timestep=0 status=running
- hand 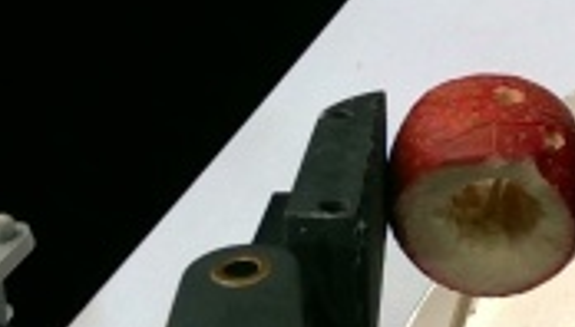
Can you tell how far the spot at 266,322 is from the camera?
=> The camera is 6.5 centimetres from the spot at 266,322.
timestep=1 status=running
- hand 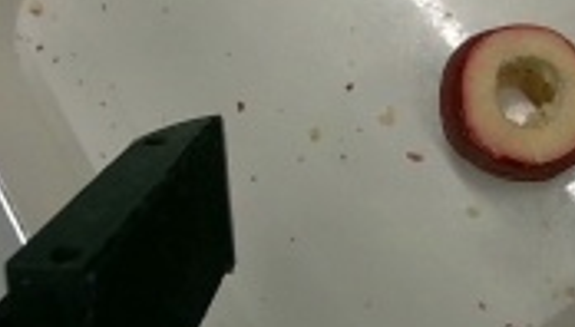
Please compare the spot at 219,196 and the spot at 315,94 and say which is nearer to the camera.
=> The nearer one is the spot at 219,196.
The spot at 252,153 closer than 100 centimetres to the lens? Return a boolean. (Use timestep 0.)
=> True
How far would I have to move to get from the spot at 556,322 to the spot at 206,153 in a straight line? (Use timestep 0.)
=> My estimate is 117.7 centimetres.
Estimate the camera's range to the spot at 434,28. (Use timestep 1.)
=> The spot at 434,28 sits about 15.2 centimetres away.
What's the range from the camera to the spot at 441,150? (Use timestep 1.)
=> Looks like 14.8 centimetres.
